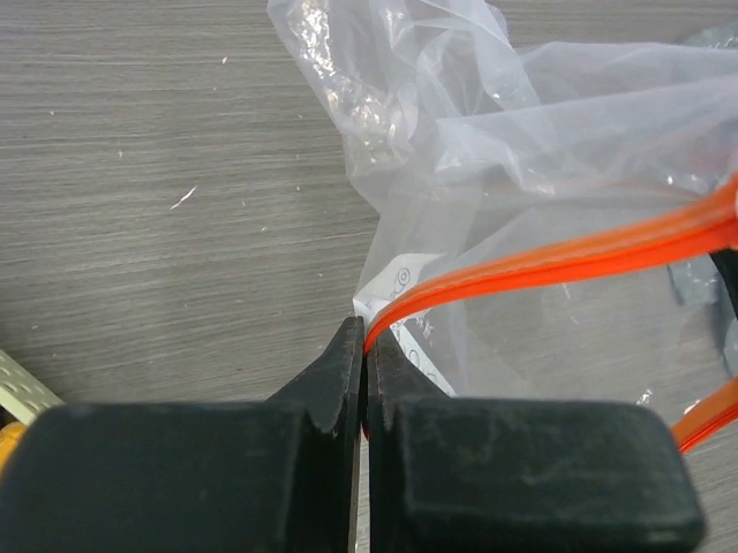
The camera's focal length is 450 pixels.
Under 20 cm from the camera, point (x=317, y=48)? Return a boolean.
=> false
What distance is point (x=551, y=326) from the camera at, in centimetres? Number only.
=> 36.7
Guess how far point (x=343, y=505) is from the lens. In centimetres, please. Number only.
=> 6.6
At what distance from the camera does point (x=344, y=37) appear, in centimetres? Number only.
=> 38.4
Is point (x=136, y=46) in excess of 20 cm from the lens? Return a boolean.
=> true
